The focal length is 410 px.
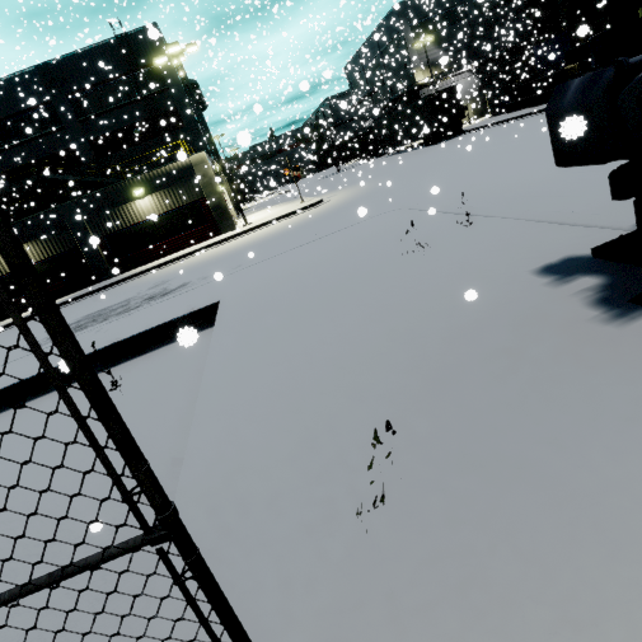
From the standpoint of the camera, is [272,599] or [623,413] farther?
[623,413]

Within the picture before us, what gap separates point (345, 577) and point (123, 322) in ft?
30.9

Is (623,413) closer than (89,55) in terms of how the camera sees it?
Yes

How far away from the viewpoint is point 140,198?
2329cm

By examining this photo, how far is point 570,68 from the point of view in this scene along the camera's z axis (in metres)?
25.9

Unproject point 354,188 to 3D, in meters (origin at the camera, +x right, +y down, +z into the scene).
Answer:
(1.96, -8.04, 24.01)

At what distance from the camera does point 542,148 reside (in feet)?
43.4

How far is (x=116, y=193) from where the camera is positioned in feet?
75.4

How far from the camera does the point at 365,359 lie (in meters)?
3.92

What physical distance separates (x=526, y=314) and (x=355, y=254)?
4508mm

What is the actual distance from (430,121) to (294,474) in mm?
37260

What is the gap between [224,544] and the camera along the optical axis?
249 centimetres

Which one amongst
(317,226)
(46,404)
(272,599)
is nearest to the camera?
(272,599)

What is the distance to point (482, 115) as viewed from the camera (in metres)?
49.1

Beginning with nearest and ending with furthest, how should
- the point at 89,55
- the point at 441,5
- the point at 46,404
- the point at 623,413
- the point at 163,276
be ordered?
the point at 623,413 → the point at 46,404 → the point at 163,276 → the point at 89,55 → the point at 441,5

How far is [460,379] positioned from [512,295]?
140cm

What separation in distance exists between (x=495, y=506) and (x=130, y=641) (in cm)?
206

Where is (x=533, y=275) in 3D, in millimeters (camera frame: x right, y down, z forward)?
(2202, -496, 4294)

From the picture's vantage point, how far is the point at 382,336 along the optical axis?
14.0ft

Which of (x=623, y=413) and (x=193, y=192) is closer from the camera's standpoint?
(x=623, y=413)

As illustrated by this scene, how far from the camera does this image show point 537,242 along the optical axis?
510cm

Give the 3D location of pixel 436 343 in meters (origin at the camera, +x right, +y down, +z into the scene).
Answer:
(1.03, 0.19, 3.71)

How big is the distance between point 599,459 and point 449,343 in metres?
1.60
